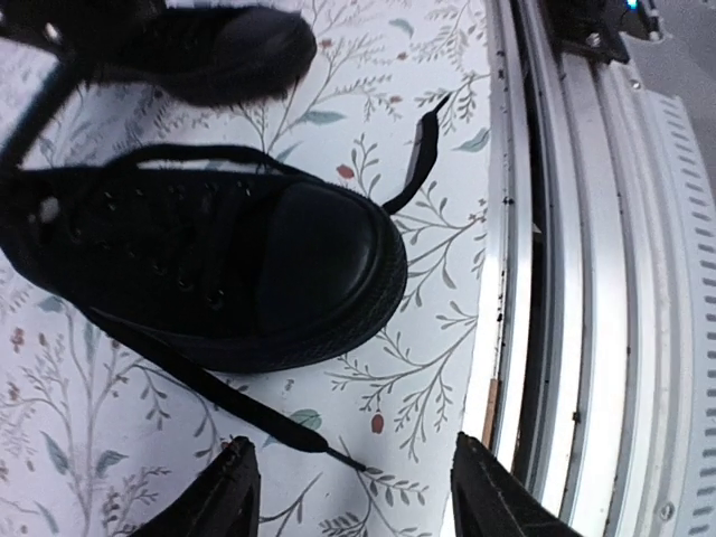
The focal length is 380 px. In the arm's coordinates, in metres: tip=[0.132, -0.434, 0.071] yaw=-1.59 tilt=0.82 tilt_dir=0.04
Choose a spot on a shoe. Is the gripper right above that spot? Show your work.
Shoe: at (215, 56)
Going straight down, the gripper lands at: (366, 437)
Offset right in the image ≈ -0.086 m
Offset up in the image ≈ 0.200 m
Image right, in the arm's axes = (cos(yaw), sin(yaw)) = (cos(-1.59), sin(-1.59)) = (-0.019, -1.000)
Image up, in the arm's axes = (-sin(yaw), cos(yaw)) = (1.000, -0.019)
Move = offset right × image right + offset up × image up = -0.086 × (-0.019, -1.000) + 0.200 × (1.000, -0.019) = (0.202, 0.082) m
Target = tip + move = (0.132, -0.434) + (0.202, 0.082) = (0.334, -0.352) m
Distance to move = √(0.202² + 0.082²) = 0.218 m
Lined up (within 0.02 m)? 0.218 ≥ 0.02, so no
